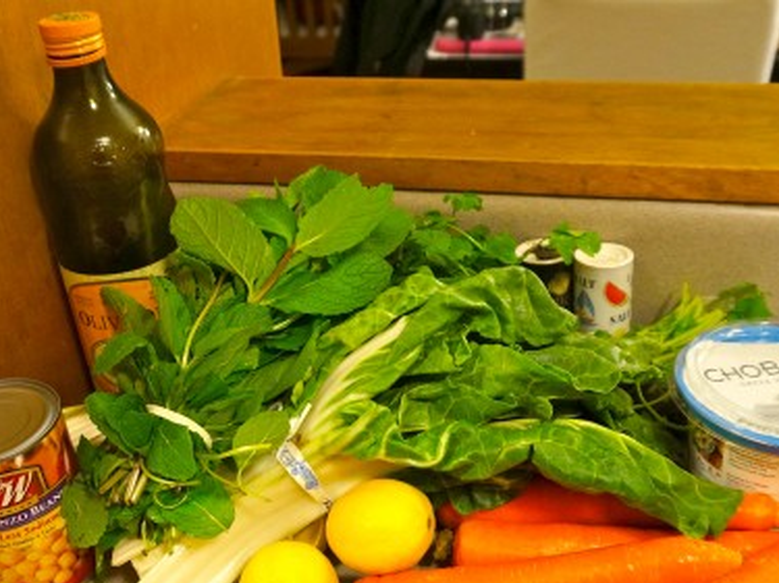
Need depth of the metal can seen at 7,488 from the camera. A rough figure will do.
62 cm

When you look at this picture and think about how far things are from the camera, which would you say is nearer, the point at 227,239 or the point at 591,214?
the point at 227,239

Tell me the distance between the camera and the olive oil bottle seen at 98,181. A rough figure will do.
70 cm

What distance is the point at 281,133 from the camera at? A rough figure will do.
85 cm

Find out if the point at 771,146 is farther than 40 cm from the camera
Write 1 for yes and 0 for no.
1

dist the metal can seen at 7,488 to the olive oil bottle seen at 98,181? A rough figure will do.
18 cm

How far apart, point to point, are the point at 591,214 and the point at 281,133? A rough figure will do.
21 cm

